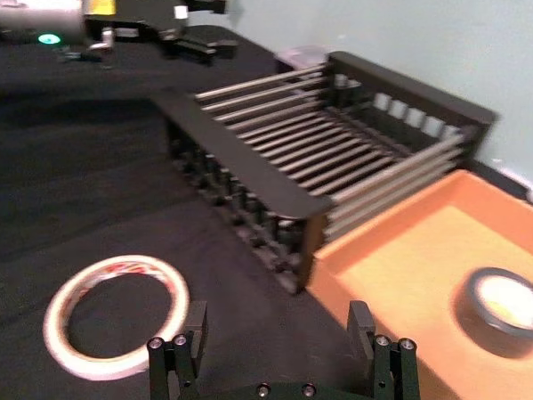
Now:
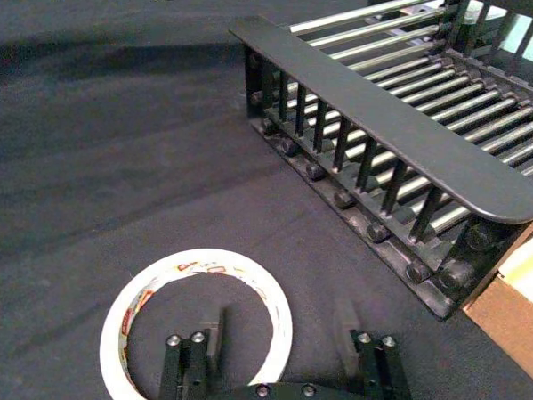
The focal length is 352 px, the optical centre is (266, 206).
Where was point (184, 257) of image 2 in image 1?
[112, 262]
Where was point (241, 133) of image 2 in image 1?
[165, 171]
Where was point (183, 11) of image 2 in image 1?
[124, 68]
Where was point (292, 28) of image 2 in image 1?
[202, 95]
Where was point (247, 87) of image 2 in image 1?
[169, 136]
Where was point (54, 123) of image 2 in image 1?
[6, 164]
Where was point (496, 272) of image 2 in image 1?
[312, 256]
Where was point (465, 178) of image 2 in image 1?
[276, 197]
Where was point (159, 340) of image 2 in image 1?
[92, 320]
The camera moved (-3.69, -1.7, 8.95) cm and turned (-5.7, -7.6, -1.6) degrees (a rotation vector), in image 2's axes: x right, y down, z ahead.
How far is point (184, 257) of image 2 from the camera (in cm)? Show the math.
In image 1: (112, 262)
Lens distortion: small
Without the rotation = (112, 262) rotated by (5.7, 7.6, 1.6) degrees = (165, 221)
Shift in y = 221 - 257 = -36 px
Pixels from centre = 221 - 206 = 15 px
Depth = (focal length * move down - pixels from centre * move ahead) / shift = (352 * (-1.7) - 15 * 8.95) / (-36) = (-598.4 - 134.25) / (-36) = -732.65 / (-36) = 20.4 cm
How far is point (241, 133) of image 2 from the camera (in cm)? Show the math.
In image 1: (165, 171)
Lens distortion: small
Without the rotation = (165, 171) rotated by (5.7, 7.6, 1.6) degrees = (214, 134)
Shift in x = 214 - 241 = -27 px
Pixels from centre = 214 - 266 = -52 px
Depth = (focal length * move right - pixels from centre * move ahead) / shift = (352 * (-3.69) - (-52) * 8.95) / (-27) = (-1298.88 - (-465.4)) / (-27) = -833.48 / (-27) = 30.9 cm
